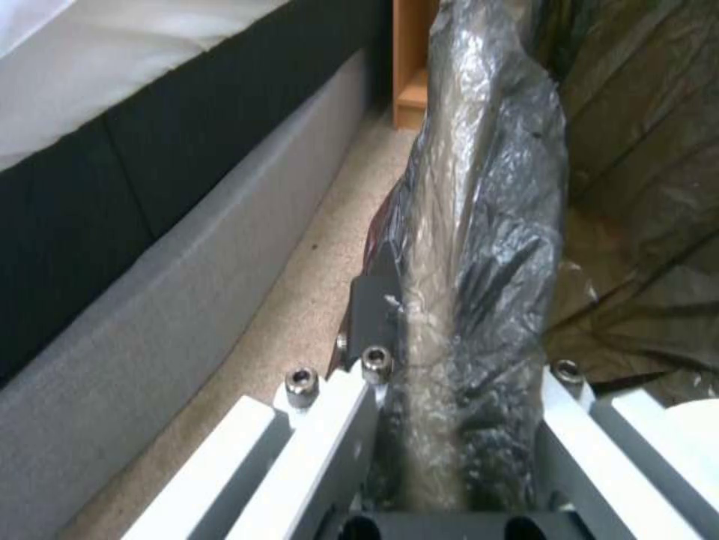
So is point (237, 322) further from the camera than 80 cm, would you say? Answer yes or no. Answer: no
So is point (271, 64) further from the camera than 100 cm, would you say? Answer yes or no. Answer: no
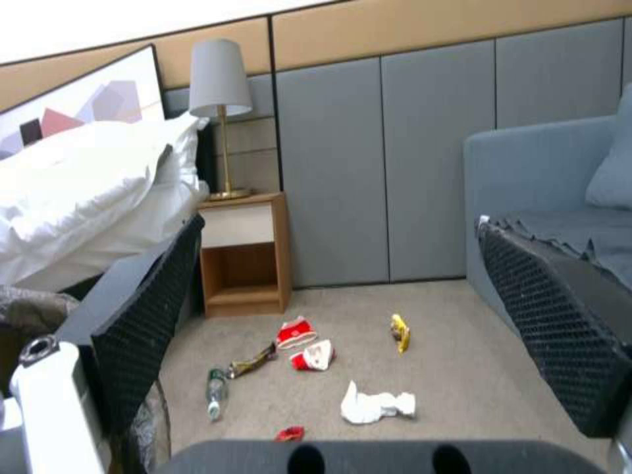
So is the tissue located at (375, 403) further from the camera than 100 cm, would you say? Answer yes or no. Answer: no
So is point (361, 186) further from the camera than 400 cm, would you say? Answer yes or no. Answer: no
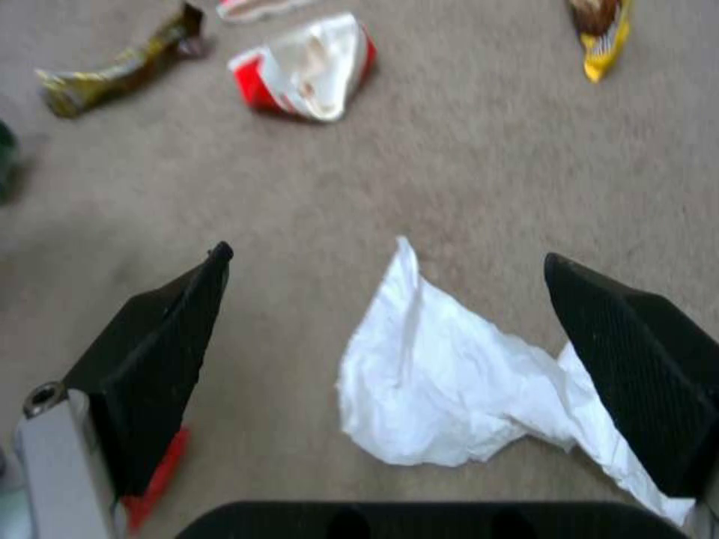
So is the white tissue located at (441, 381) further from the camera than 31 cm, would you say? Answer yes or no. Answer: no
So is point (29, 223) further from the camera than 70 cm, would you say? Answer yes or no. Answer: no
